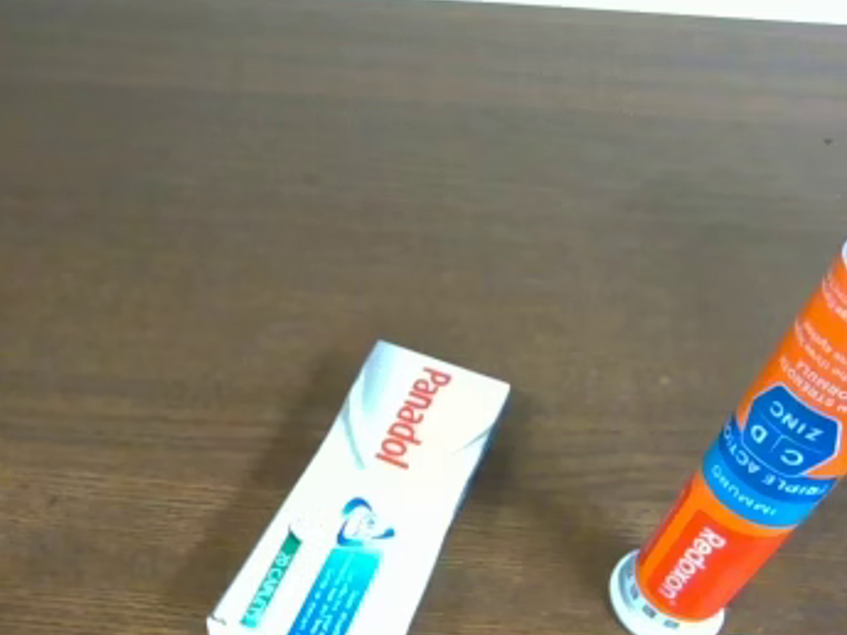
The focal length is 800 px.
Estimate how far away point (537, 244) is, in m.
0.377
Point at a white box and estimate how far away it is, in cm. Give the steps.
Position in the image: (311, 619)
Endpoints: (291, 490), (437, 551)
Size in pixels = sqrt((437 - 291)^2 + (551 - 490)^2) = 158 px
Physical size ≈ 4.7 cm
Distance = focal length * physical size / size in pixels = 800 * 4.7 / 158 = 23.8 cm
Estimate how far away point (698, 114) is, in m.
0.465
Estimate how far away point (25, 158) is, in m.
0.412
